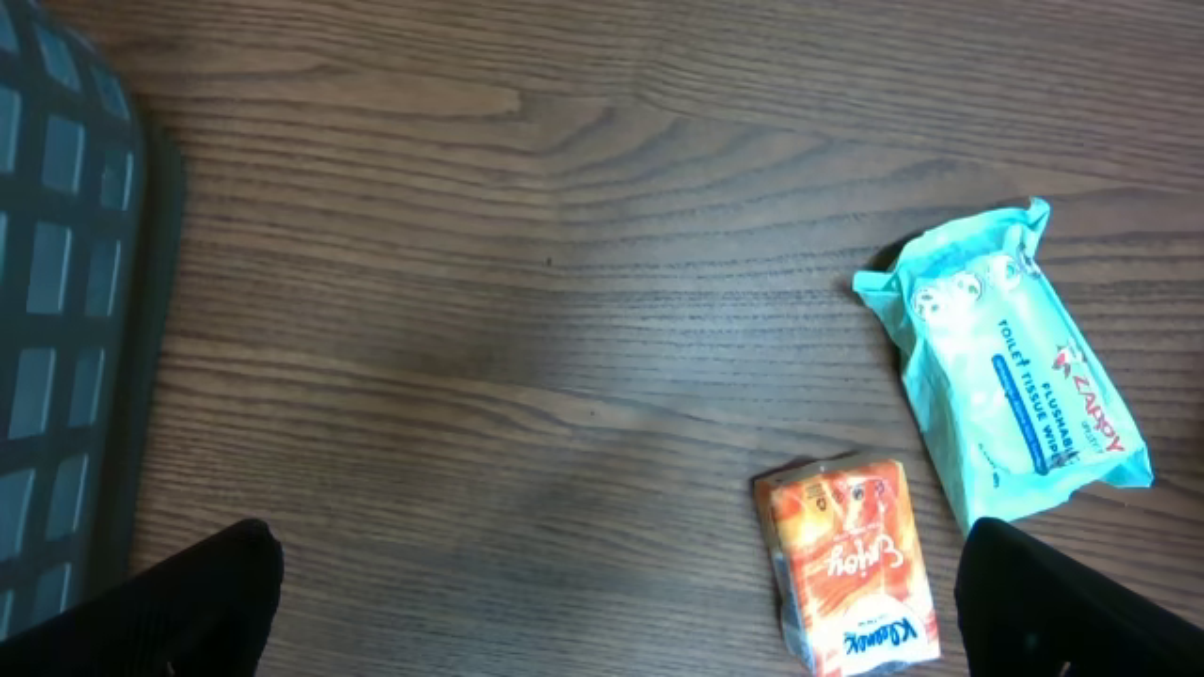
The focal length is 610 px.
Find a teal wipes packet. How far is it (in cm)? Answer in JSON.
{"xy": [1029, 433], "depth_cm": 22.7}
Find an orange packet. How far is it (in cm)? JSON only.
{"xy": [834, 504], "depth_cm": 22.9}
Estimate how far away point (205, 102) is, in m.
0.25
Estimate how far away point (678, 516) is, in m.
0.25
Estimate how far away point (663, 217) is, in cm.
25.6
